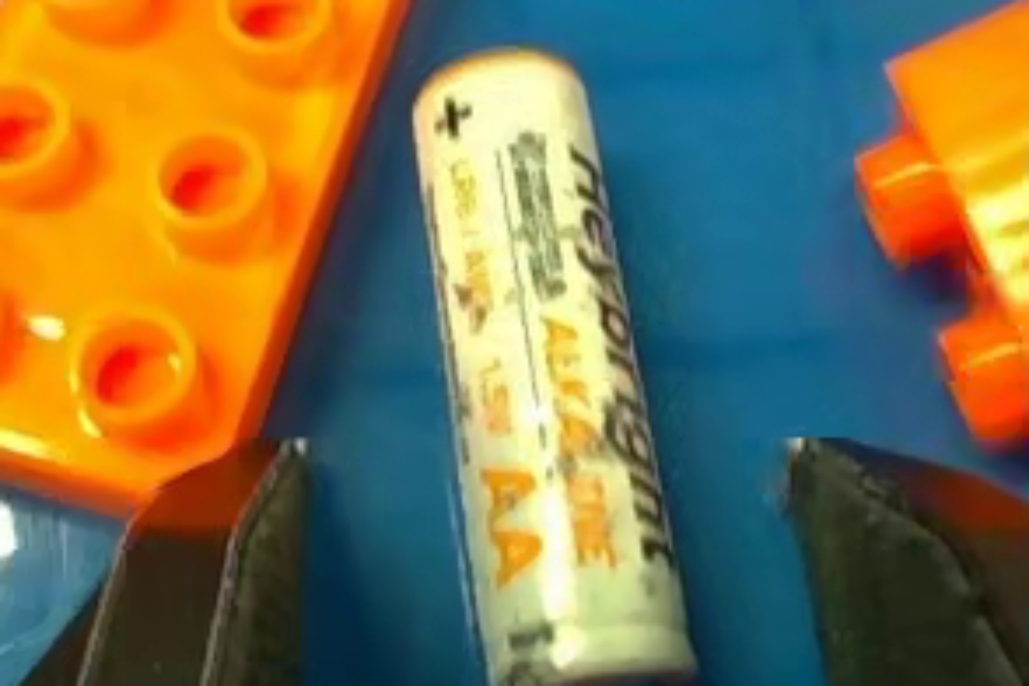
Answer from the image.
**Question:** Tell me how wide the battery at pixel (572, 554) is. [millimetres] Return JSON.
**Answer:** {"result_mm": 14}

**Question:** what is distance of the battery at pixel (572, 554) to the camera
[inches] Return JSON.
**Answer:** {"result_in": 3.8}

